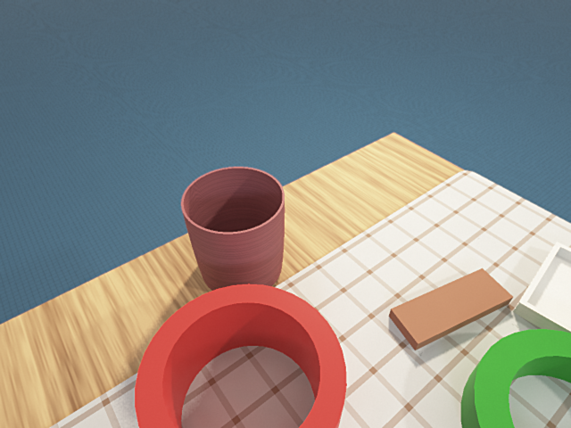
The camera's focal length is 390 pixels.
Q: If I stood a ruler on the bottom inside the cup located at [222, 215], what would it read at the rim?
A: 6.4 cm
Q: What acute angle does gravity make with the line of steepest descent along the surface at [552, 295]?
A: 90 deg
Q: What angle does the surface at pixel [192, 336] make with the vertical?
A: 0 deg
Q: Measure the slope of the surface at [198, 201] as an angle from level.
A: 89 deg
